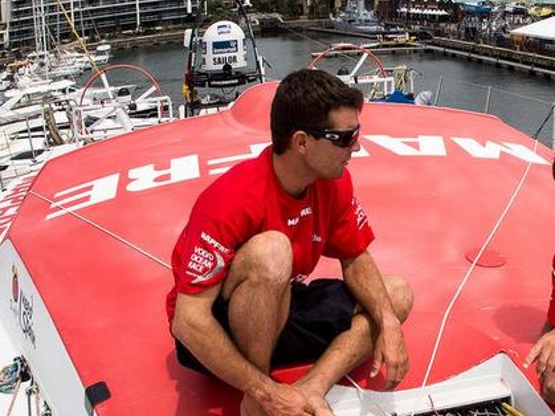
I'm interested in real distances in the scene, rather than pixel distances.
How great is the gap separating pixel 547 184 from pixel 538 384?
8.34 feet

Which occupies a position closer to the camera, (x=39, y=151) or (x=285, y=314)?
(x=285, y=314)

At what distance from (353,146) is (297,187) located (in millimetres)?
233

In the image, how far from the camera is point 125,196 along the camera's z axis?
5.20m

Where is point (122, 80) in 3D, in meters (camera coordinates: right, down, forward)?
(-9.95, -8.38, 59.88)

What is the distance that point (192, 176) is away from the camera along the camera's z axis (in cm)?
536

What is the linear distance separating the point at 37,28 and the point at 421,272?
49908mm

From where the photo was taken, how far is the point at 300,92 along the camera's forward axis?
2.74 m

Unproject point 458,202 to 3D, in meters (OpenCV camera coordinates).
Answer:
(1.06, -0.04, 4.97)

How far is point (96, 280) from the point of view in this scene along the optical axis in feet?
14.2

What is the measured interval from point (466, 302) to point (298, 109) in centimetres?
150

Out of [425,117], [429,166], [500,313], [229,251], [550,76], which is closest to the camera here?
[229,251]

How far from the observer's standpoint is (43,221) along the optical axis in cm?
517

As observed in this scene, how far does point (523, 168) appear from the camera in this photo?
565cm

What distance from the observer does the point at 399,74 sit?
17377mm

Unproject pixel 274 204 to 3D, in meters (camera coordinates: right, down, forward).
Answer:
(0.00, -0.01, 2.86)

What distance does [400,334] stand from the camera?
317cm

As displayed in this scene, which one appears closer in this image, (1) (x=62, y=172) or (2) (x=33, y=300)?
(2) (x=33, y=300)

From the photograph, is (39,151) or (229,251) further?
(39,151)

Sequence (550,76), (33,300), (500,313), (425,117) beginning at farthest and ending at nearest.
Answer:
(550,76) → (425,117) → (33,300) → (500,313)

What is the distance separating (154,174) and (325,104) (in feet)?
9.67

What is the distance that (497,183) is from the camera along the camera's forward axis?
5.28 metres

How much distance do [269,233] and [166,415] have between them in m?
0.90
